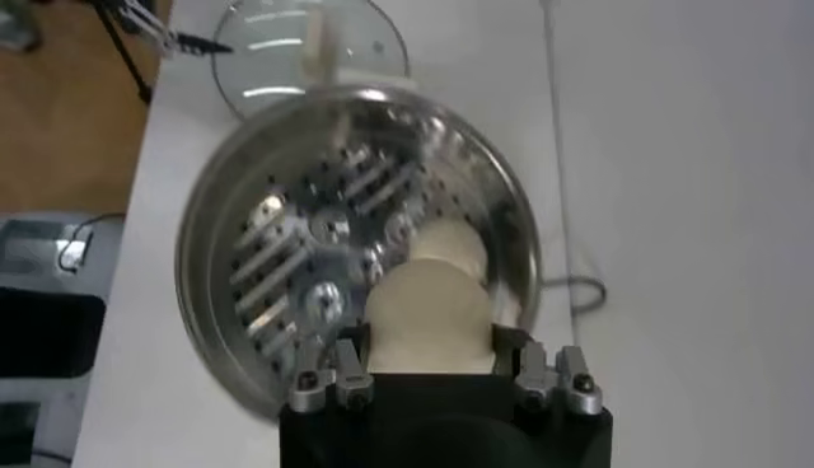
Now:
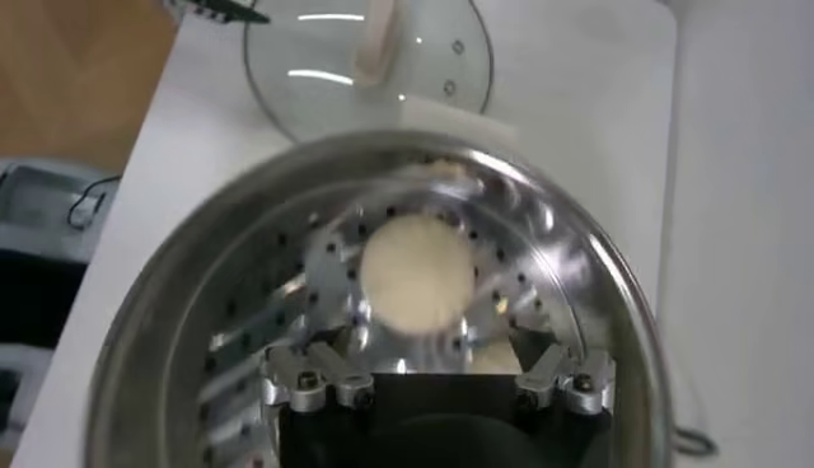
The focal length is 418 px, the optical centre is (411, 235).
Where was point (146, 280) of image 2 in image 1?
[195, 196]
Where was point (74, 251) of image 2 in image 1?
[74, 287]
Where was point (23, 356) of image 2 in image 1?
[36, 388]
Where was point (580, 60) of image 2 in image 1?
[475, 46]
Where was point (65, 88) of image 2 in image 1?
[33, 149]
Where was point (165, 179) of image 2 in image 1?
[168, 179]
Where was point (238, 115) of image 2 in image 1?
[217, 123]
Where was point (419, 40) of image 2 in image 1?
[349, 51]
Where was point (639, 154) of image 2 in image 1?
[532, 109]
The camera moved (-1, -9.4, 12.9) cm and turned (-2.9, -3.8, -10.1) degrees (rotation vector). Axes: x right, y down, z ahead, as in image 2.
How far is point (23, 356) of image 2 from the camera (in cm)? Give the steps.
Match in image 1: (36, 388)
Lens distortion: small
Without the rotation = (36, 388) rotated by (2.9, 3.8, 10.1) degrees = (70, 296)
Disparity in y = 296 - 356 = -60 px
Pixels from centre = 296 - 235 = 61 px
Depth = (focal length * move down - pixels from centre * move ahead) / disparity = (418 * (-9.4) - 61 * 12.9) / (-60) = (-3929.2 - 786.9) / (-60) = -4716.1 / (-60) = 78.6 cm
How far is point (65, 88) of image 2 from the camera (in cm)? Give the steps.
Match in image 1: (33, 149)
Lens distortion: small
Without the rotation = (33, 149) rotated by (2.9, 3.8, 10.1) degrees = (97, 72)
Disparity in x = 97 - 65 = 32 px
Pixels from centre = 97 - 411 = -314 px
Depth = (focal length * move right - pixels from centre * move ahead) / disparity = (418 * (-1) - (-314) * 12.9) / 32 = (-418 - (-4050.6)) / 32 = 3632.6 / 32 = 113.5 cm
